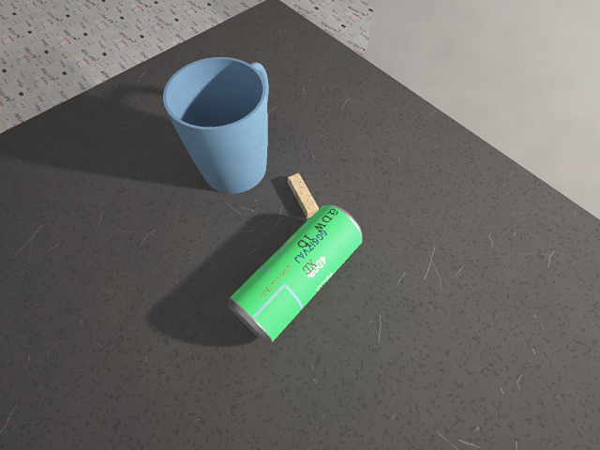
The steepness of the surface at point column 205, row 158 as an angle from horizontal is 85°.
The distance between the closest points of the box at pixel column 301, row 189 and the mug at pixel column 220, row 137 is 1.1 inches.
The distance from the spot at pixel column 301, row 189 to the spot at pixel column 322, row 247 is 3.8 inches.
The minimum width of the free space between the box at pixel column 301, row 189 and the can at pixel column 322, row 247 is 0.5 inches.
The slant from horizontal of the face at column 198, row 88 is 87°.
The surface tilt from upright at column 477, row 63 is 0°.
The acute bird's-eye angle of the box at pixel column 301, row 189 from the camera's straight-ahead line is 25°.
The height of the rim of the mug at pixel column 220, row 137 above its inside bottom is 4.2 inches.
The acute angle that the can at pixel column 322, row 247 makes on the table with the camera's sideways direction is 48°.
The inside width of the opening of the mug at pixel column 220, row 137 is 3.4 inches.
